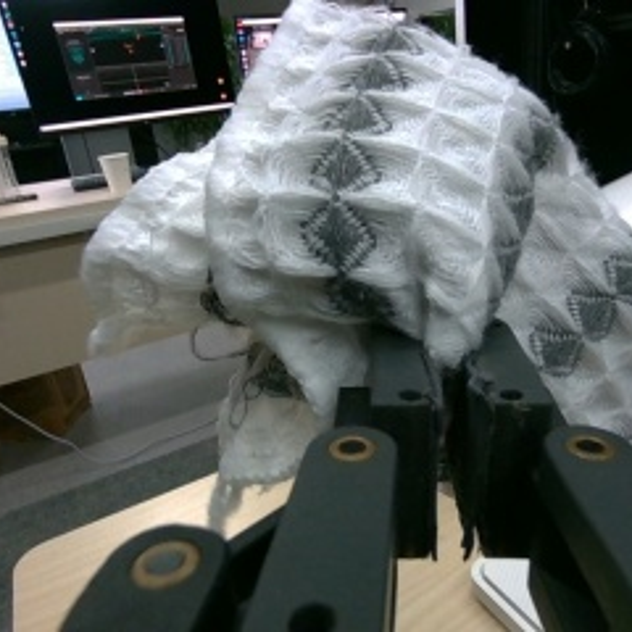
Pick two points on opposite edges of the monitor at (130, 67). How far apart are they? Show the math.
True size: about 59.7 cm
Edge pixels: (19, 67), (227, 67)
Size in pixels = 227 - 19 = 208 px
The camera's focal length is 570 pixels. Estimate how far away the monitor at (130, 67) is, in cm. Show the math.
Distance from the camera = focal length * true size / size in pixels = 570 * 59.7 / 208 = 163.6 cm
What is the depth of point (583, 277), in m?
0.12
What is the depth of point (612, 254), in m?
0.12
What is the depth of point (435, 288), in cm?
9.2
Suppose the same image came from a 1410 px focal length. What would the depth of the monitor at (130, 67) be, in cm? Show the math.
Distance from the camera = focal length * true size / size in pixels = 1410 * 59.7 / 208 = 404.7 cm
